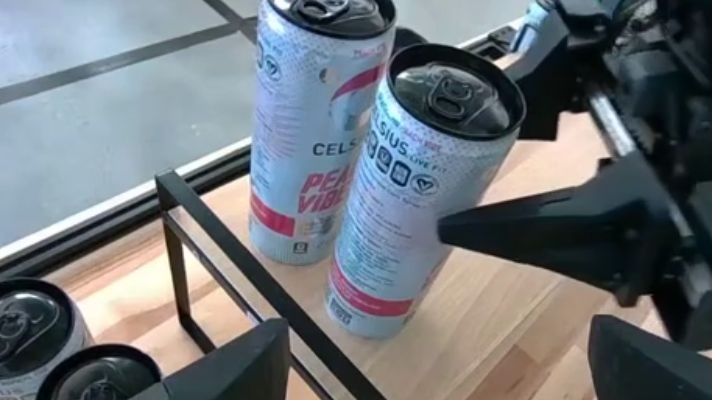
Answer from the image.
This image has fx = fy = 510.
Cutting a strip off one side of this photo to lose the can seen at (16, 330) but keep the white canned beverage seen at (447, 105), which side should I cut, right or left?
A) right
B) left
Answer: B
To bring the white canned beverage seen at (447, 105) horizontally closer to the can seen at (16, 330), is moving it leftward in the image the wrong way?
A) no
B) yes
Answer: A
